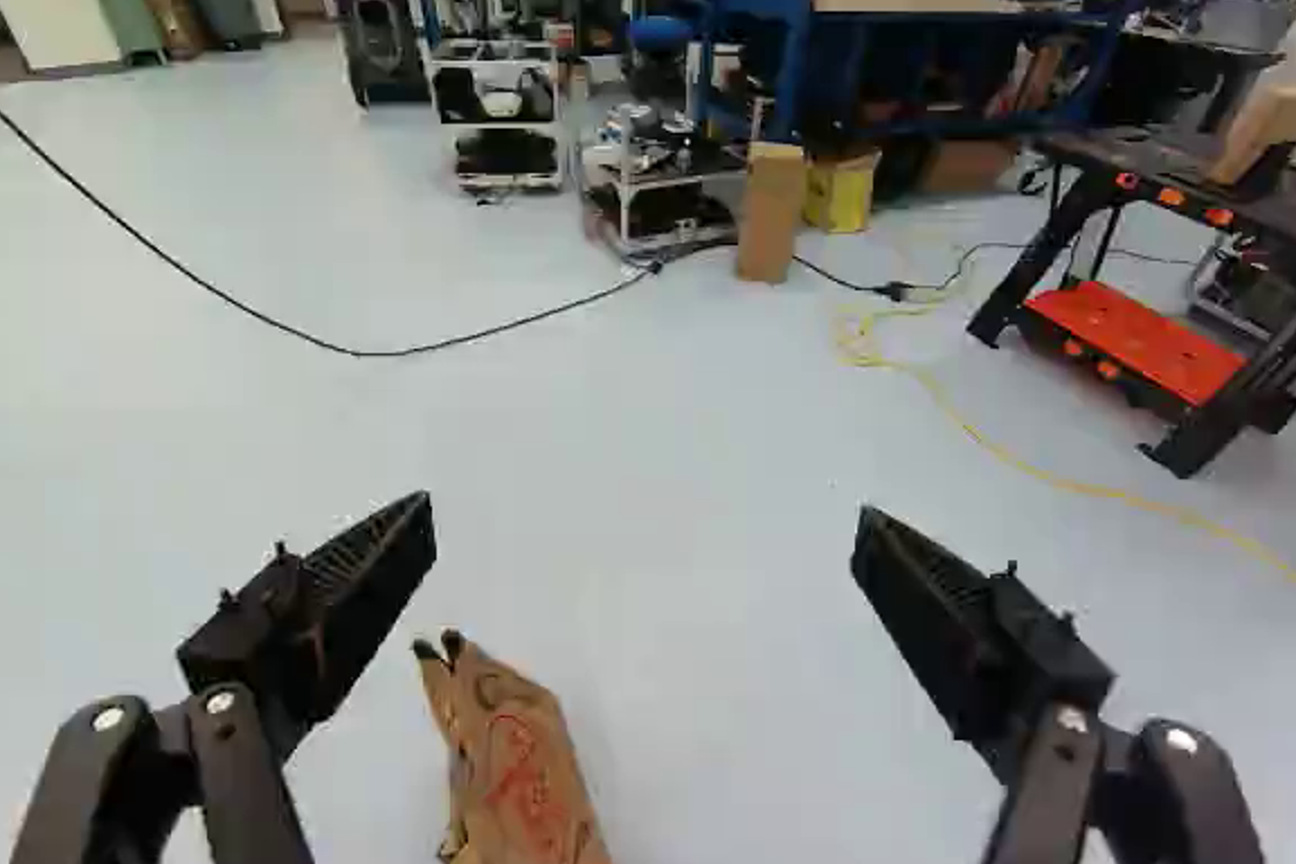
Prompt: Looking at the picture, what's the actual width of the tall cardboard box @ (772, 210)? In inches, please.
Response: ~8.0 inches

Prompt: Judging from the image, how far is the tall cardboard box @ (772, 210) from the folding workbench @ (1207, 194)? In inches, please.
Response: ~42.9 inches

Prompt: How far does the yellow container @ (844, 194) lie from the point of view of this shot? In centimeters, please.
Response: ~218.9 centimeters

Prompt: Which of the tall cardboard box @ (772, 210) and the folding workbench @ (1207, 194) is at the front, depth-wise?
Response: The folding workbench

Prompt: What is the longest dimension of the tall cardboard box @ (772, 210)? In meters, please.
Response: ~0.452 meters

